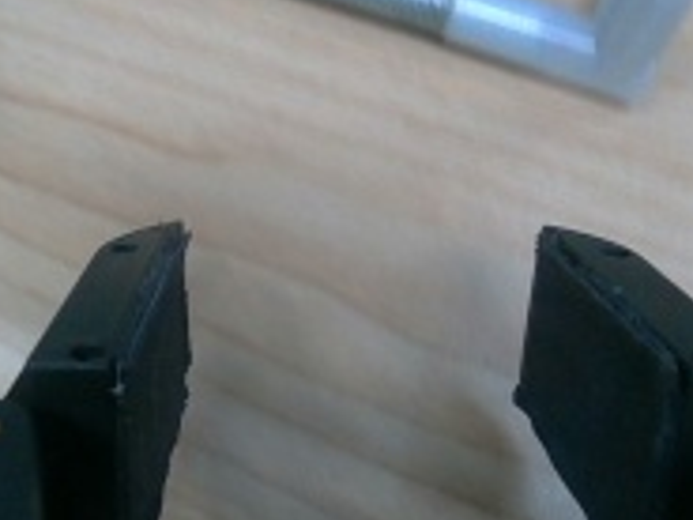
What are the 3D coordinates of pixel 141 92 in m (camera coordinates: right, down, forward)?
(-0.036, -0.029, 0.140)

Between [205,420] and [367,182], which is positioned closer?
[205,420]

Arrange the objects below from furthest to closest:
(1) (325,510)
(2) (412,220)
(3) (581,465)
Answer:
(2) (412,220), (1) (325,510), (3) (581,465)

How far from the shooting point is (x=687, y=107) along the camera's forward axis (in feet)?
0.49

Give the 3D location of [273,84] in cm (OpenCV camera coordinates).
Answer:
(-1.3, -3.1, 14.4)

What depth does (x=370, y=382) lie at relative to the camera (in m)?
0.12

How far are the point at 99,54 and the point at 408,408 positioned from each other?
82 millimetres

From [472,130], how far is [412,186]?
1.6 cm

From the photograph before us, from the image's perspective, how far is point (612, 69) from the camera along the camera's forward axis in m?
0.14

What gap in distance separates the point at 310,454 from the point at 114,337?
0.05 metres

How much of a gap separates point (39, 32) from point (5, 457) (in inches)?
4.12

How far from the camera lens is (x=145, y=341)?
7.5cm

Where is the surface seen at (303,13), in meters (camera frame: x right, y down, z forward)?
(-0.008, -0.046, 0.152)

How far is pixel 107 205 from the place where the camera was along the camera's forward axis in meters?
0.13

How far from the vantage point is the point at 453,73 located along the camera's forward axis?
149mm

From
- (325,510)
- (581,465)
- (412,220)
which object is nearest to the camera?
(581,465)

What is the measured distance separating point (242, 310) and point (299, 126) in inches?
1.40

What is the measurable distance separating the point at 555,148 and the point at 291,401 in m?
0.06

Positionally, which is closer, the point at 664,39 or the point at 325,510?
the point at 325,510

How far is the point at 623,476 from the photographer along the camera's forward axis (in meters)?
0.08

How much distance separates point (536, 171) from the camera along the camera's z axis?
5.53 inches

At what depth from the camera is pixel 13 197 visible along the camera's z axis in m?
0.13
